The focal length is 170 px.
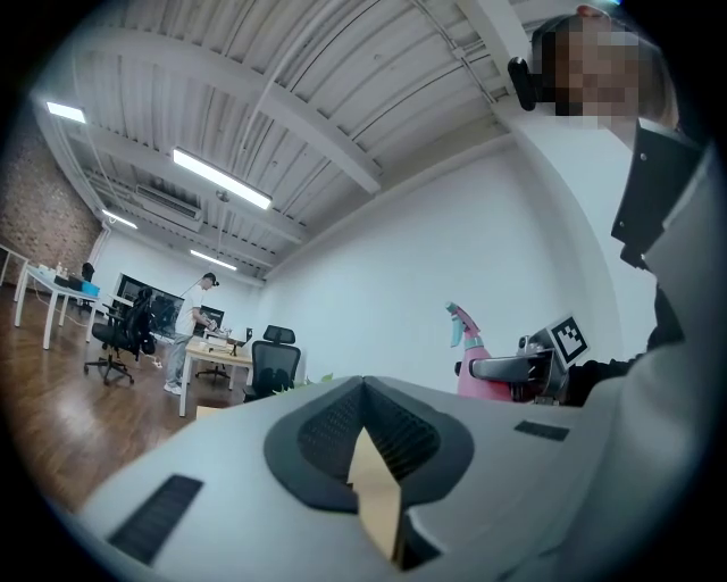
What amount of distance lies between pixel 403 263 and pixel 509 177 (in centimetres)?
155.9

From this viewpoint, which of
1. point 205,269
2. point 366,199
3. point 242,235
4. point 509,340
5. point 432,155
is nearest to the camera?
point 509,340

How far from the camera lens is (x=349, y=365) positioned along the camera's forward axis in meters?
2.144

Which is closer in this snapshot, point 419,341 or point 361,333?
point 419,341

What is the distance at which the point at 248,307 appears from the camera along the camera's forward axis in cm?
804.9

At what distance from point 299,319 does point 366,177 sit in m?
3.039

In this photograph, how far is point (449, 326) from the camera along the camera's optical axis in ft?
4.733

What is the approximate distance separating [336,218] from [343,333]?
2302mm

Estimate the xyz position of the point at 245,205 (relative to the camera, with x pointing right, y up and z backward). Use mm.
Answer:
(-2886, 2050, -3421)

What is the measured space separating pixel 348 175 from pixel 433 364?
3.317m

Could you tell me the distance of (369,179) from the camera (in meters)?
2.387

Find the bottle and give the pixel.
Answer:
[468,351]

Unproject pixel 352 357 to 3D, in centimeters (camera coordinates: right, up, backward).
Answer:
(-16.3, -88.7, -215.0)

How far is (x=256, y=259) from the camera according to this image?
235.47 inches

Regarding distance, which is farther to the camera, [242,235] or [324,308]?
[242,235]

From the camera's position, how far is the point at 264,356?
6.997ft

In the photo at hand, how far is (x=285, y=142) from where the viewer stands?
87.70 inches

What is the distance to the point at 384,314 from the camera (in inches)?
79.25
